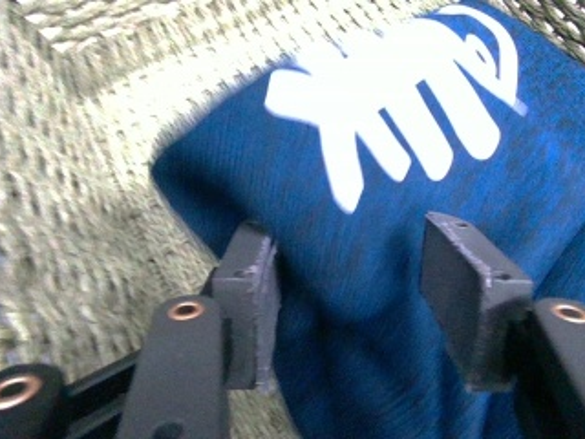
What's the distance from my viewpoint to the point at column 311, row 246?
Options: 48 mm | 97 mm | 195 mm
97 mm
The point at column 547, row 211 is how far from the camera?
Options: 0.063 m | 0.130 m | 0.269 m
0.130 m
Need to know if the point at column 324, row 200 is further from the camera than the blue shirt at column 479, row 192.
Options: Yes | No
No
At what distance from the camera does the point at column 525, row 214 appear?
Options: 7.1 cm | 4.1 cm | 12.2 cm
12.2 cm
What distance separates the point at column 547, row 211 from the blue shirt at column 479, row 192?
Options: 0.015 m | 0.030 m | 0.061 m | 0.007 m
0.030 m
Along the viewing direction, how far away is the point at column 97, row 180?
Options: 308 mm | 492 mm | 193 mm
193 mm
